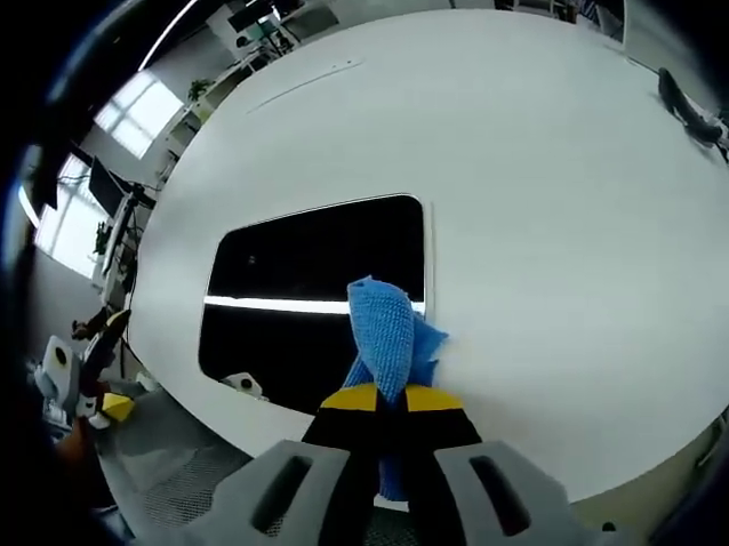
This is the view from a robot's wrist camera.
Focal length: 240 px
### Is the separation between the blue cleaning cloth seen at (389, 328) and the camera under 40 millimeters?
No.

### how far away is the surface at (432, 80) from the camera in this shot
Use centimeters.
21.6 centimeters.

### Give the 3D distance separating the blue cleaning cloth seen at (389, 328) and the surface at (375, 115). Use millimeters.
230 millimeters.

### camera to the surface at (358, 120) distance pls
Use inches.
9.0 inches.

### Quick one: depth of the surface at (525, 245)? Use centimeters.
12.6 centimeters.

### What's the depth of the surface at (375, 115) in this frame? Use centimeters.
22.0 centimeters.

